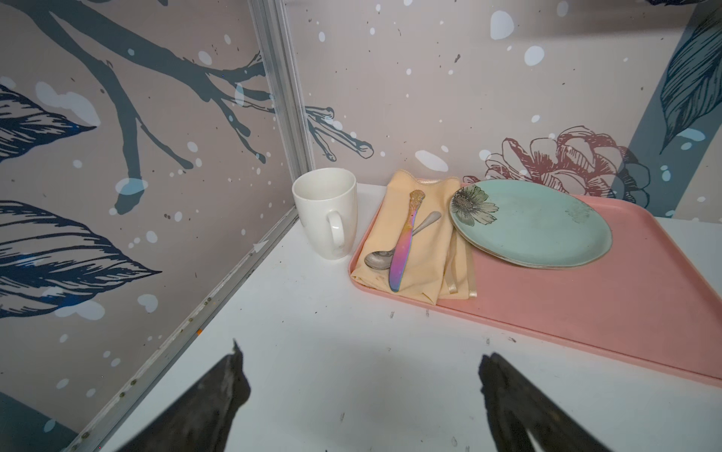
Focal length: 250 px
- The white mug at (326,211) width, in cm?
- approx. 7.2 cm
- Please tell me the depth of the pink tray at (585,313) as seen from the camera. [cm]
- approx. 26.5 cm
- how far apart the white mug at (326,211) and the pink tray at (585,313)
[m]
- approx. 0.295 m
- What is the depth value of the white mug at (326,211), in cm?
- approx. 29.6 cm
